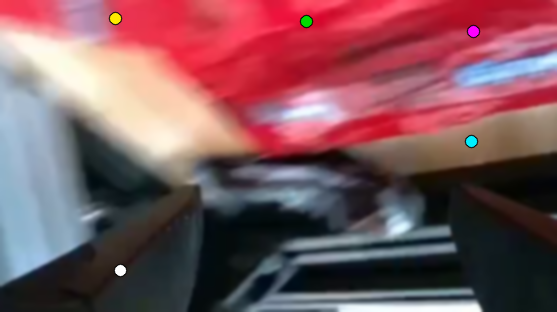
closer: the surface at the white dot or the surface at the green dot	the surface at the white dot
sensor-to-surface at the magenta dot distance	10 centimeters
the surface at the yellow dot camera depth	10 centimeters
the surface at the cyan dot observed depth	14 centimeters
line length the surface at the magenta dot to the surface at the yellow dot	8 centimeters
